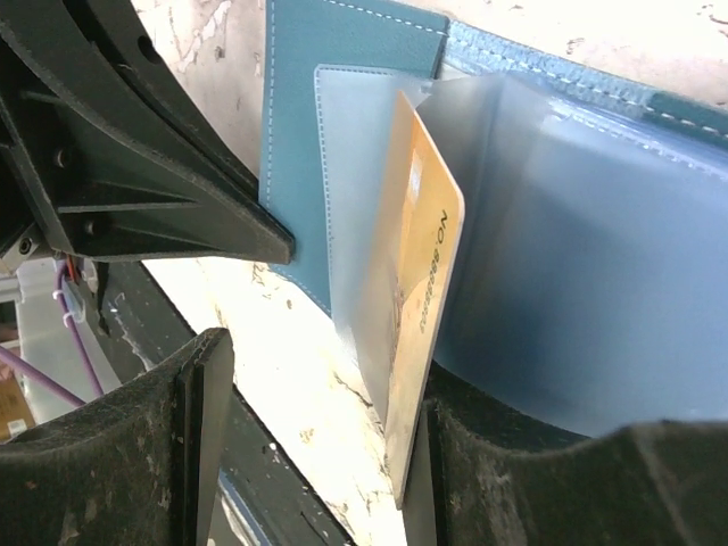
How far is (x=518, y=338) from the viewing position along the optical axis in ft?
0.422

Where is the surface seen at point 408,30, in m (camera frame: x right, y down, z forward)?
(0.011, -0.061, 0.125)

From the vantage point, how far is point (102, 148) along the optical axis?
0.491 feet

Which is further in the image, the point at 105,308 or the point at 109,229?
the point at 105,308

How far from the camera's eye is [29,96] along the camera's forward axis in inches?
5.06

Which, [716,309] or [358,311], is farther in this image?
[358,311]

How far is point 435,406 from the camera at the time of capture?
8.6 centimetres

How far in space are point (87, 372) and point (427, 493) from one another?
1.480ft

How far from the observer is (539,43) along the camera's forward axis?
112 millimetres

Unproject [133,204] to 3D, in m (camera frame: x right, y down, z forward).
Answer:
(-0.077, -0.023, 0.158)

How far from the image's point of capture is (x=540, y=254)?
12.0 centimetres

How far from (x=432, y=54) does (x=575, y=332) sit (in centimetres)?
7.6

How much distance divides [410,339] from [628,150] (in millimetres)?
58

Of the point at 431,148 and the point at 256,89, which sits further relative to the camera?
the point at 256,89

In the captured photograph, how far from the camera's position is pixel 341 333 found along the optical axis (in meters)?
0.176

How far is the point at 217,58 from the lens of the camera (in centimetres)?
20.4

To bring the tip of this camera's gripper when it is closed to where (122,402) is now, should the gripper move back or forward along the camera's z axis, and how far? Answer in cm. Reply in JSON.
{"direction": "back", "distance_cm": 6.3}

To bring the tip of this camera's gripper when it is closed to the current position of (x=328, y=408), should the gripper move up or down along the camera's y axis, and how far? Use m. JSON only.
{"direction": "down", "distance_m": 0.034}

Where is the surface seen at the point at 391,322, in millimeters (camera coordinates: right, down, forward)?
(7, 13, 128)

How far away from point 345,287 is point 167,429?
87 mm

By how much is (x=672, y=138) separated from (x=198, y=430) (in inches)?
4.41

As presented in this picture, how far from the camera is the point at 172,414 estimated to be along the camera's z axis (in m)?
0.088

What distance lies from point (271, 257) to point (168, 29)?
14.0 cm

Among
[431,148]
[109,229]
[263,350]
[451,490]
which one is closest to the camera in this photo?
[451,490]

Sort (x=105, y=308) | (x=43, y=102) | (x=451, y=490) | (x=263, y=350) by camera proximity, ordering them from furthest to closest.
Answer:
(x=105, y=308)
(x=263, y=350)
(x=43, y=102)
(x=451, y=490)

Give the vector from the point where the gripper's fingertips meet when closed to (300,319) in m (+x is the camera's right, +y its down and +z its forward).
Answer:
(-0.008, -0.001, 0.048)

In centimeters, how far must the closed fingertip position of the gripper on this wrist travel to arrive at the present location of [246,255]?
4.7
